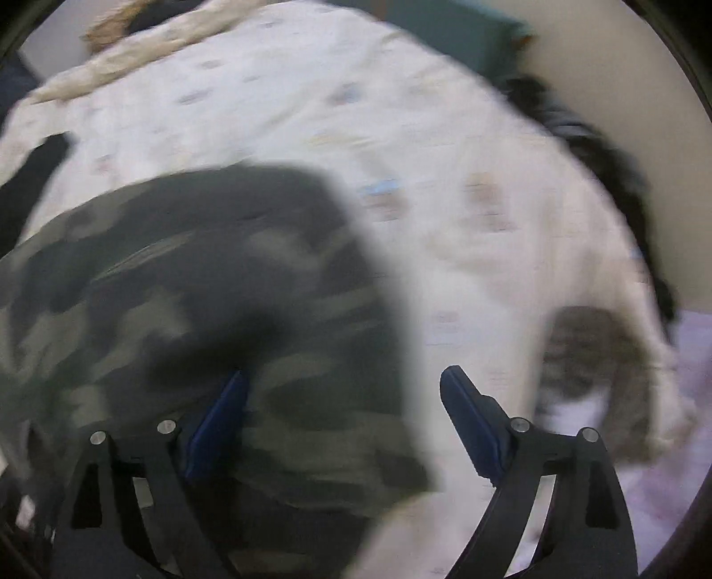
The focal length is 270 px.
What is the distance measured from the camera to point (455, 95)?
296mm

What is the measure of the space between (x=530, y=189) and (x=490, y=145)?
0.07 metres

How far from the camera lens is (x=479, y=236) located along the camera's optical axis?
0.23 meters

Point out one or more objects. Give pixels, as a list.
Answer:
- pants (213,311)

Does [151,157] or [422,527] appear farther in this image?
[151,157]

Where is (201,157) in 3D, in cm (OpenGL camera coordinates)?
(-16.8, 16.1, -25.8)

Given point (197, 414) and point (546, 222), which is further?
point (546, 222)

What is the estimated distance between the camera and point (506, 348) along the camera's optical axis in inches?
7.60

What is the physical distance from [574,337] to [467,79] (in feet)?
1.33

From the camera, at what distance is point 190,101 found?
29.9 centimetres

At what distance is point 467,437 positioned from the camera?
0.261 feet

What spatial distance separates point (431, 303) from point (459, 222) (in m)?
0.09

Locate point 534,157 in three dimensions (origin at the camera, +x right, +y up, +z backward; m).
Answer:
(0.237, 0.175, -0.252)

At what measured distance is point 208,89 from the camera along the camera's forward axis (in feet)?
1.02

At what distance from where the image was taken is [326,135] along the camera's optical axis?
0.924 feet

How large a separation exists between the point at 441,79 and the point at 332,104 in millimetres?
185

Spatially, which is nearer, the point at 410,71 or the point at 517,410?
the point at 517,410

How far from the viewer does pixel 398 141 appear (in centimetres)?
27.5
